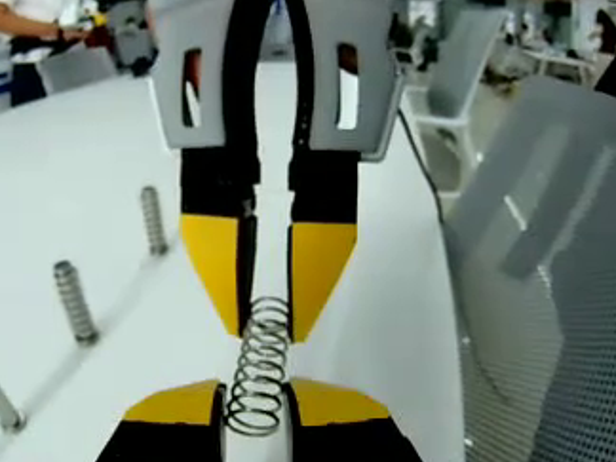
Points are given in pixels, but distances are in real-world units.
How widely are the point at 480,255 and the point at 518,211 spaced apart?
0.047 meters

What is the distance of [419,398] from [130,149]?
0.534 m

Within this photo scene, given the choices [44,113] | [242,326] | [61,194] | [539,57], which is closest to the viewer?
[242,326]

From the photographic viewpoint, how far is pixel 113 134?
0.648 meters

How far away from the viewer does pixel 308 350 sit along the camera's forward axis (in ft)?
0.761

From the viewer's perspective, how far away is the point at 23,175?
1.537ft

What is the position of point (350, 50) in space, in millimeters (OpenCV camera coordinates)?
(14, -55, 115)

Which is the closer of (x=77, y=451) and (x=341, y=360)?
(x=77, y=451)

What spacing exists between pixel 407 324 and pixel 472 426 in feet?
0.269

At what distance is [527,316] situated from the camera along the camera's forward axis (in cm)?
22.4

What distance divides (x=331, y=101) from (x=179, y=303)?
196mm

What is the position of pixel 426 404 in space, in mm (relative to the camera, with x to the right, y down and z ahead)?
(66, 93, 197)

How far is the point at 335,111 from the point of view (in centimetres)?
11.7

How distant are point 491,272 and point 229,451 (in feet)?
0.704

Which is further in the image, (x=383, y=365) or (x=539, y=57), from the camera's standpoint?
(x=539, y=57)

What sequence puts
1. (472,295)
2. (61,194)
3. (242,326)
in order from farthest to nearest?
(61,194)
(472,295)
(242,326)

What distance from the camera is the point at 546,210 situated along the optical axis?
0.244m

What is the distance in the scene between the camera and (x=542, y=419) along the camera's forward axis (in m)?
0.172

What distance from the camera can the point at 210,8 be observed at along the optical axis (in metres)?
0.113

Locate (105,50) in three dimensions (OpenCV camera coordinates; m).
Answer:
(-0.824, -0.746, 1.393)

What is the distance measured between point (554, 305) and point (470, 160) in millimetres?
925

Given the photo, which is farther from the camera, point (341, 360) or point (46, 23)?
point (46, 23)

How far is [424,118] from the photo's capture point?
981 millimetres
